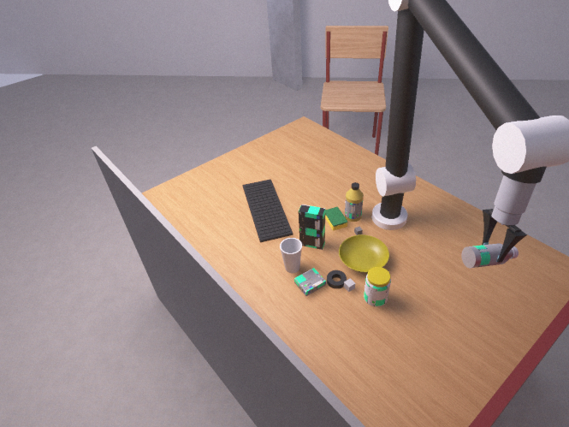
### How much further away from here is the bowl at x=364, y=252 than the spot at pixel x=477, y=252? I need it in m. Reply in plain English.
Approximately 0.54 m.

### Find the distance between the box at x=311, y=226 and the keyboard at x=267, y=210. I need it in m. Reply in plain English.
Estimated: 0.28 m.

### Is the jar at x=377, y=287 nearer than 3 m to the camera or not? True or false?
true

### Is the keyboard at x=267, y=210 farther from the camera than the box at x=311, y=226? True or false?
true

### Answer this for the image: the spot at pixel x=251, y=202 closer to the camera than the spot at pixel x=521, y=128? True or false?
false

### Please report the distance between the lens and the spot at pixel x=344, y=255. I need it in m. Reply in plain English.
Close to 1.45 m.

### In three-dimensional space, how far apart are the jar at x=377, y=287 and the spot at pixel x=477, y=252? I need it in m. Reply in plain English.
0.37 m

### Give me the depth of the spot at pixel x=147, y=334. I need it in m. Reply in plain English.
Roughly 2.06 m.

